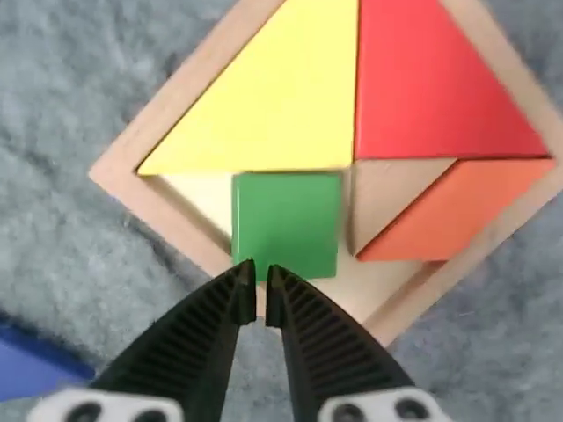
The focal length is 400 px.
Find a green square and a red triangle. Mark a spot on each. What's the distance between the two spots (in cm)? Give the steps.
Green square: pixel (287, 221), depth ≈ 13.5 cm
Red triangle: pixel (427, 84), depth ≈ 12.6 cm
Offset across the image ≈ 6.2 cm
Depth offset = 13.5 - 12.6 = 0.9 cm
Distance = √(offset across the image² + depth offset²) = √(6.2² + 0.9²) = 6.3 cm
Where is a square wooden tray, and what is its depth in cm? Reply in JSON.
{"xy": [149, 200], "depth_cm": 13.2}
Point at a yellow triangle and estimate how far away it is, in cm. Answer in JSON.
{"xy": [272, 97], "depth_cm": 12.4}
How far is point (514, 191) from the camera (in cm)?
14.0
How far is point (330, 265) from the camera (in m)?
0.141
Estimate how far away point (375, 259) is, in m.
0.143
